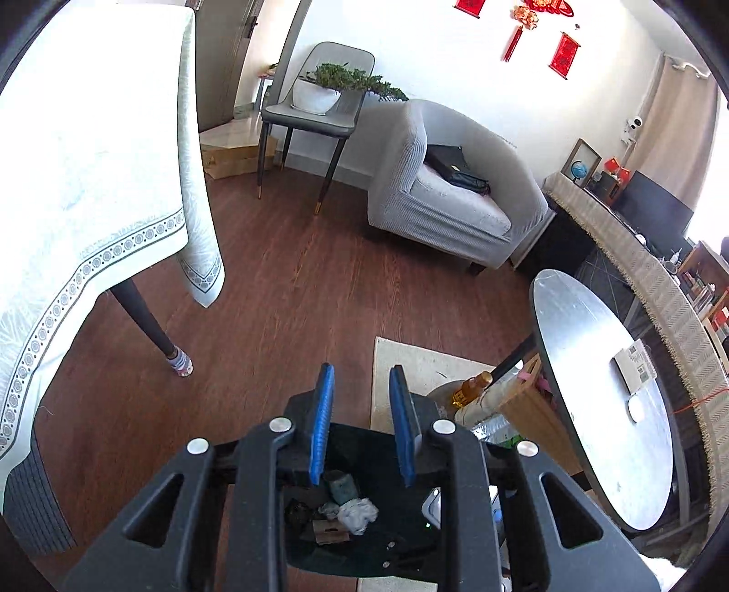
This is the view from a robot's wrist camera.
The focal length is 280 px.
(1) camera to the grey armchair at (451,191) distance pls
[1] 101.4 cm
[2] 29.6 cm
[3] 54.8 cm
Solution: [1]
(2) Does the gap between the lens and pixel (274,344) exceed 150 cm?
[1] Yes
[2] No
Solution: [2]
(3) What's the camera's distance to the plant at (315,109)?
[1] 102.4 cm
[2] 205.5 cm
[3] 145.1 cm
Solution: [1]
